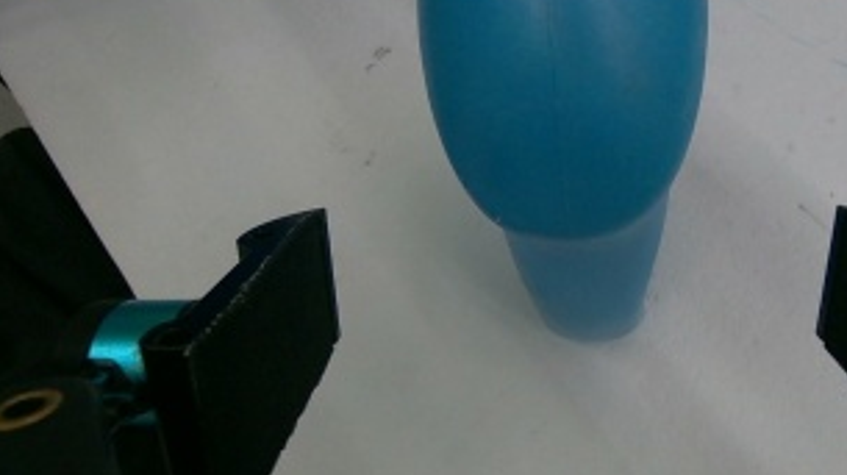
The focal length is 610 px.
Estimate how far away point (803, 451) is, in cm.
21.7
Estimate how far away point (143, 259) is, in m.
0.287
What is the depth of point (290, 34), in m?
0.322
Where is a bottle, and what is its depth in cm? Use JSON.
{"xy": [565, 79], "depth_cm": 9.8}
